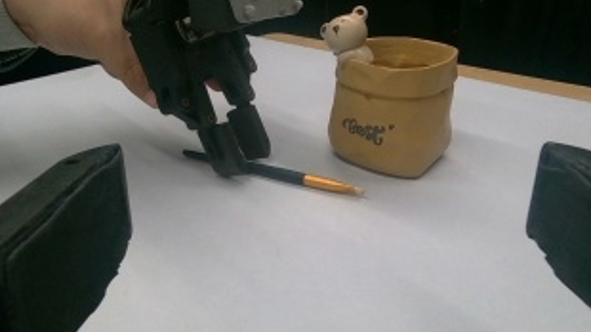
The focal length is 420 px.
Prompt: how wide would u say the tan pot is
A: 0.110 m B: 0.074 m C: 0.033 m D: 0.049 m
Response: B: 0.074 m

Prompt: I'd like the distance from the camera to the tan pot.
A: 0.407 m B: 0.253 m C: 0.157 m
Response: B: 0.253 m

